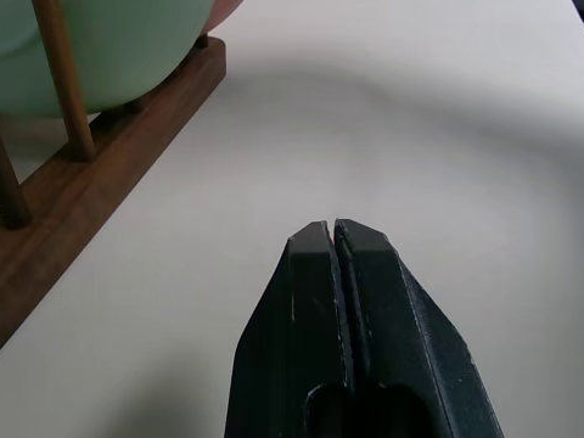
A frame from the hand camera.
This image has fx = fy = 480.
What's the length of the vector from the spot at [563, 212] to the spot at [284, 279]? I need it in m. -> Best guess: 0.173 metres.
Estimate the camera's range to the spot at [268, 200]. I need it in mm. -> Somewhere near 194 millimetres.
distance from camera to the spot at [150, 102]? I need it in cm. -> About 21.0 centimetres from the camera.
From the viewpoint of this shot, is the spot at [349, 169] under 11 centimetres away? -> Nope.
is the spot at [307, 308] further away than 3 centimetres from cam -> Yep.
